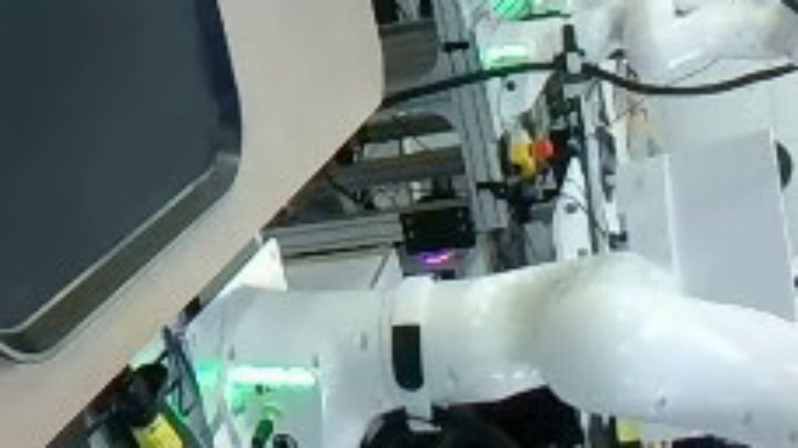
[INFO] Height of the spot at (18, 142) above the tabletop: 0.0 cm
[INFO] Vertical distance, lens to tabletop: 32.9 cm
